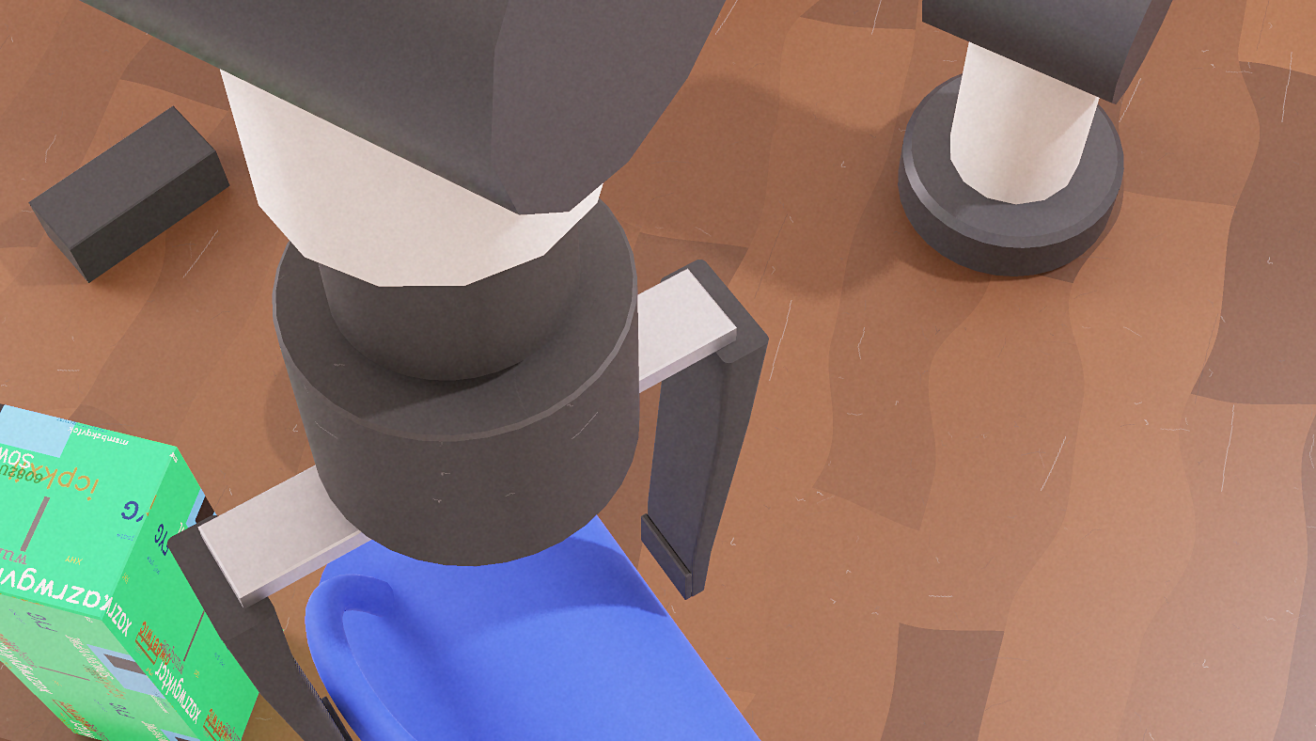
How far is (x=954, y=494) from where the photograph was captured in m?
0.881

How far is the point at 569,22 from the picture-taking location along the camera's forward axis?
245 millimetres

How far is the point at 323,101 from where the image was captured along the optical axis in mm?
259

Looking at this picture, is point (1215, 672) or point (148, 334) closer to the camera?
point (1215, 672)

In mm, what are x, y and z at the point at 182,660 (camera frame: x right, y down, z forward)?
(-189, 115, 738)

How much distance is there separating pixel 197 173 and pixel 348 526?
59.3cm

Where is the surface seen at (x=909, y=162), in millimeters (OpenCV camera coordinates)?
(126, -104, 930)

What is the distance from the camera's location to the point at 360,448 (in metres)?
0.356

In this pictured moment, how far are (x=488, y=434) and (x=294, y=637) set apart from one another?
1.765 ft

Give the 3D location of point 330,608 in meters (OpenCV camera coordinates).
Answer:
(-0.086, 0.063, 0.489)

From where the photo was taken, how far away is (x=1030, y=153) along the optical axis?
0.877 meters

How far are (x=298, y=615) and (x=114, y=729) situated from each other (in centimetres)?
9.8

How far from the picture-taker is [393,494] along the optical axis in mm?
366

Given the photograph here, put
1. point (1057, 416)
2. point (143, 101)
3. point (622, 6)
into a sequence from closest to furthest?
point (622, 6), point (1057, 416), point (143, 101)

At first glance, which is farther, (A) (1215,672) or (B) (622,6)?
(A) (1215,672)

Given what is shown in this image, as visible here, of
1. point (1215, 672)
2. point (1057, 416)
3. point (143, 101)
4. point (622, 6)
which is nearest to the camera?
point (622, 6)

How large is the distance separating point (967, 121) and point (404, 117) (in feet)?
2.208

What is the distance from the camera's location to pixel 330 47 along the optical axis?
0.801 ft

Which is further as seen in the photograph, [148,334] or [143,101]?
[143,101]

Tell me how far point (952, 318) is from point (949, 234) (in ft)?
0.137

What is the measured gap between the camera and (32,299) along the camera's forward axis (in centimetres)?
94.3

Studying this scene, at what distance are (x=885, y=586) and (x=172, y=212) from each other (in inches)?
16.11

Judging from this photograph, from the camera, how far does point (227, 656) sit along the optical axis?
2.590ft
